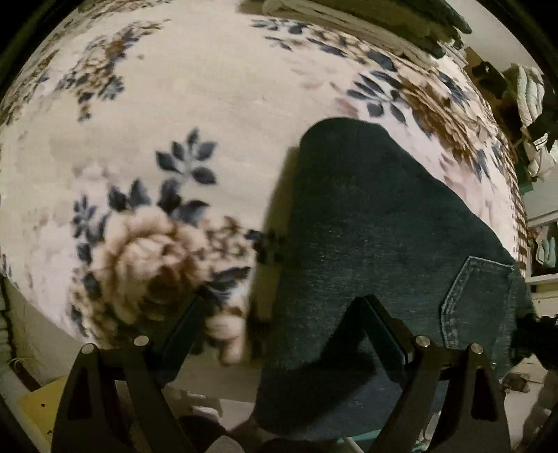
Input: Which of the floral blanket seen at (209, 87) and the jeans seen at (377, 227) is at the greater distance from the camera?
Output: The floral blanket.
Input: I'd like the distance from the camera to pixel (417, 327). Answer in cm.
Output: Its depth is about 11.5 centimeters.
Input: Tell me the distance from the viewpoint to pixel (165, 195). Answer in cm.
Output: Estimated at 13.7 centimeters.
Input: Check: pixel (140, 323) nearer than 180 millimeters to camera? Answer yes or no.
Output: Yes.
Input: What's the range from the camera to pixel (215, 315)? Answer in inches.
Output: Maybe 5.3 inches.
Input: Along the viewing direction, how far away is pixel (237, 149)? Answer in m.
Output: 0.148 meters.
